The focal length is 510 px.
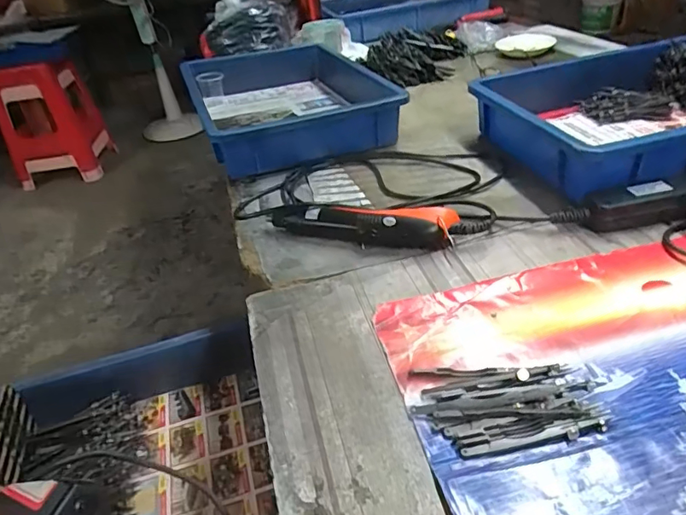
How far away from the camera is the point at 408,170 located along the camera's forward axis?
0.70 meters

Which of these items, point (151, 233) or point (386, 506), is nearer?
point (386, 506)

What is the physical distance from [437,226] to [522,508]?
0.29m

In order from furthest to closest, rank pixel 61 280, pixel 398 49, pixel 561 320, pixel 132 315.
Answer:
pixel 61 280
pixel 132 315
pixel 398 49
pixel 561 320

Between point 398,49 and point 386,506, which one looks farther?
point 398,49

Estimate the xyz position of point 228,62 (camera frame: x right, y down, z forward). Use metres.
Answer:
(-0.228, -0.387, 1.022)

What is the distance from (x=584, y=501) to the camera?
30.8 cm

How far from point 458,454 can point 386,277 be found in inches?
8.19

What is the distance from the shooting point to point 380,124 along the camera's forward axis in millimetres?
732

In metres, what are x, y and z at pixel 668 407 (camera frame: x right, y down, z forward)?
(0.225, 0.104, 0.356)

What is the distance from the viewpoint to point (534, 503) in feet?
1.02

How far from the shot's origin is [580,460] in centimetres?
32.9

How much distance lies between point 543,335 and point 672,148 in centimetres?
26.3

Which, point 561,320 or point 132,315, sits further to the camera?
point 132,315

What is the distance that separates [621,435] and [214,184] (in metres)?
2.11

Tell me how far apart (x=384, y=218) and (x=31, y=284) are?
67.31 inches

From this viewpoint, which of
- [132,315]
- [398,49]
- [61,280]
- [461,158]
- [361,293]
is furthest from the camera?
[61,280]

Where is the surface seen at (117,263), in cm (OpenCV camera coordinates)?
(-81.8, 2.0, 186.4)

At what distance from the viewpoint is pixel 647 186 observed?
52.9cm

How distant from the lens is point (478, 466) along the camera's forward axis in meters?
0.34

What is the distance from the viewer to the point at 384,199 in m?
0.64

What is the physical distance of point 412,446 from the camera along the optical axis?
356 millimetres

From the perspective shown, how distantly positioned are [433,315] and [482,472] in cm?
15.5
